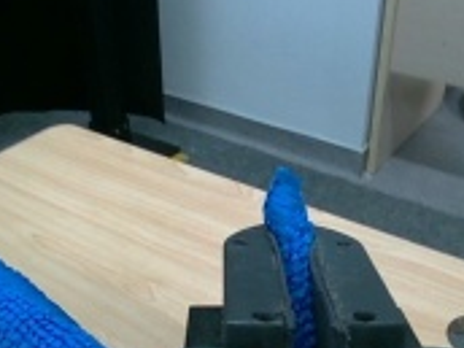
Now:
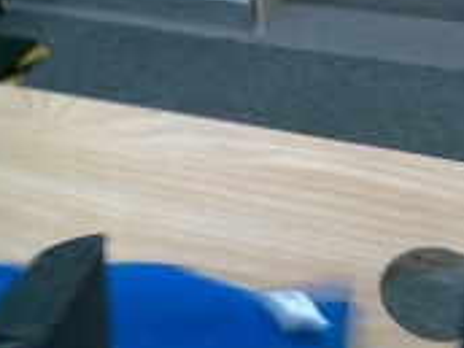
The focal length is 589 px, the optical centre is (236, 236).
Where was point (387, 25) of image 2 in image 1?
out of view
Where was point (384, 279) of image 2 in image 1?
[449, 326]
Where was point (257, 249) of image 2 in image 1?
hidden
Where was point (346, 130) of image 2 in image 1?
hidden
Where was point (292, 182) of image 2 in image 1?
[400, 266]
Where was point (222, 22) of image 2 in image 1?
[337, 164]
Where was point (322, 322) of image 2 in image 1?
hidden
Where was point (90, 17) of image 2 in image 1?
[227, 138]
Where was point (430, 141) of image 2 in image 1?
out of view
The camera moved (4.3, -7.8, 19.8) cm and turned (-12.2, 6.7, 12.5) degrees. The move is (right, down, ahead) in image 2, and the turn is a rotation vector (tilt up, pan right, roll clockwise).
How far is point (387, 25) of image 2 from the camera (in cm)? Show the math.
In image 1: out of view, so can't triangulate
Depth ≈ 141.8 cm
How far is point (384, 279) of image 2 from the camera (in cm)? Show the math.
In image 1: (449, 326)
Lens distortion: small
Without the rotation = (449, 326) rotated by (12.2, -6.7, -12.5) degrees = (374, 161)
Parallax in y = 161 − 279 = -118 px
Pixels from centre = 161 − 236 = -75 px
Depth = (focal length × move down − pixels from centre × move ahead) / parallax = (589 × (-7.8) − (-75) × 19.8) / (-118) = (-4594.2 − (-1485)) / (-118) = -3109.2 / (-118) = 26.3 cm
